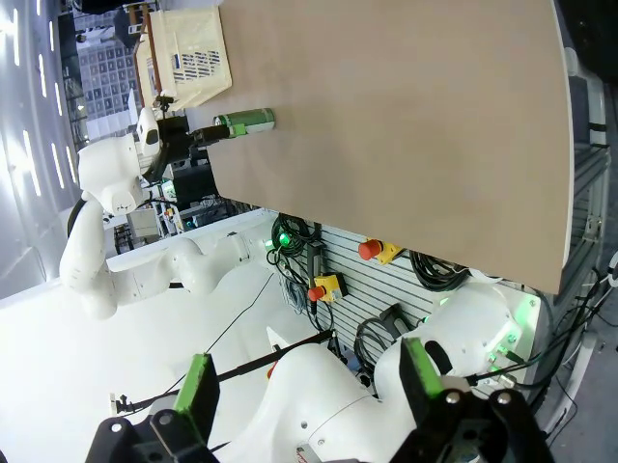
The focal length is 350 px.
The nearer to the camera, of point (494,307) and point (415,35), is point (415,35).
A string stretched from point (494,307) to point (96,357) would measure 151.1 cm.
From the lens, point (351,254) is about 91.4 cm away.
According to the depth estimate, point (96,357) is 130.5 cm from the camera.
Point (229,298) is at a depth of 159.7 cm.
